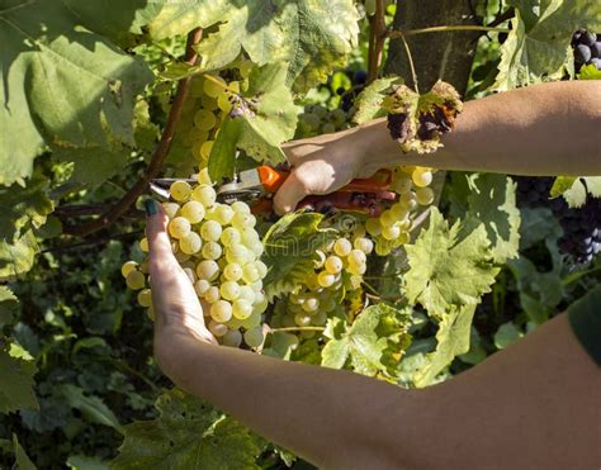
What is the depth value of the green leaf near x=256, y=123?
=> The distance from the camera to the green leaf near x=256, y=123 is 1.27 m.
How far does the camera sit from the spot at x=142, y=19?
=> The spot at x=142, y=19 is at a depth of 1.21 m.
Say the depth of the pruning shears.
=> Measured from the camera, the pruning shears is 1.32 m away.
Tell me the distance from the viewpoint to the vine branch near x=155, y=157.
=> In camera coordinates, the vine branch near x=155, y=157 has a depth of 1.36 m.
